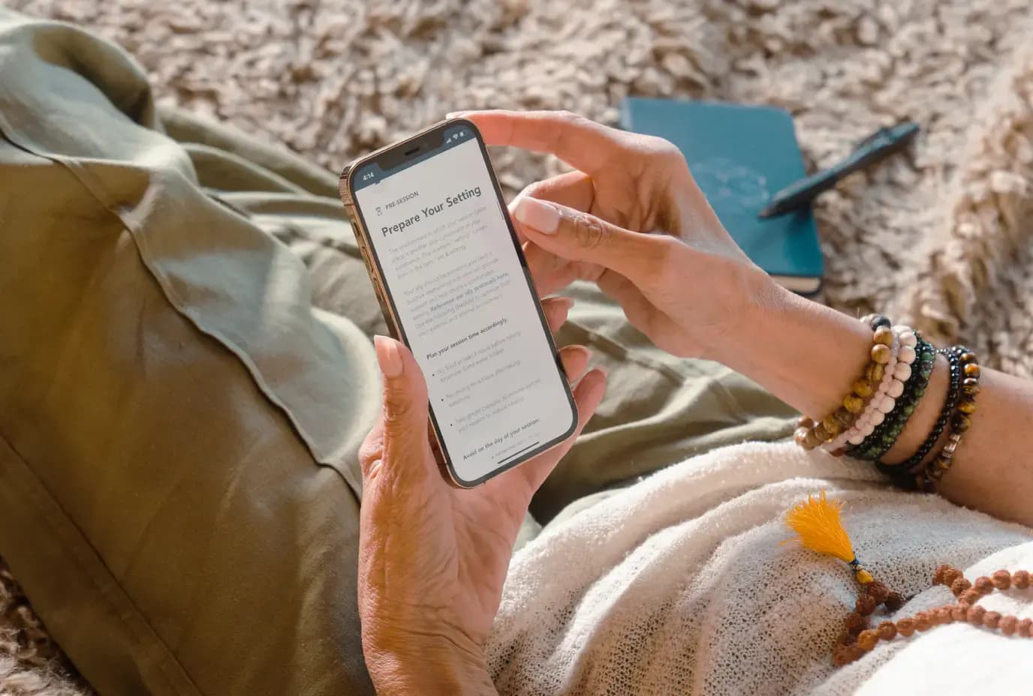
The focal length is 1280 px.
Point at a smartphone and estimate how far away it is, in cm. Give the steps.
Position in the image: (461, 298)
Edge pixels: (402, 140), (519, 463)
Size in pixels = sqrt((519 - 402)**2 + (463 - 140)**2) = 344 px
Real size ~ 14.8 cm
Distance = focal length * real size / size in pixels = 1280 * 14.8 / 344 = 55.1 cm
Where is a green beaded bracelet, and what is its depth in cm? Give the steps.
Position in the image: (900, 408)
Edge pixels: (868, 460), (935, 348)
Size in pixels = sqrt((935 - 868)**2 + (460 - 348)**2) = 131 px
Real size ~ 6.0 cm
Distance = focal length * real size / size in pixels = 1280 * 6.0 / 131 = 58.6 cm
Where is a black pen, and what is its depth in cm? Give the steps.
Position in the image: (842, 169)
Edge pixels: (757, 215), (917, 124)
Size in pixels = sqrt((917 - 757)**2 + (215 - 124)**2) = 184 px
Real size ~ 11.6 cm
Distance = focal length * real size / size in pixels = 1280 * 11.6 / 184 = 80.7 cm
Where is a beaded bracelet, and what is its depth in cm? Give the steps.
Position in the image: (956, 421)
Edge pixels: (931, 492), (974, 353)
Size in pixels = sqrt((974 - 931)**2 + (492 - 353)**2) = 145 px
Real size ~ 6.7 cm
Distance = focal length * real size / size in pixels = 1280 * 6.7 / 145 = 59.1 cm
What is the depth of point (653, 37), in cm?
88.2
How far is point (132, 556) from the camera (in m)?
0.537
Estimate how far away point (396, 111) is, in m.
0.835
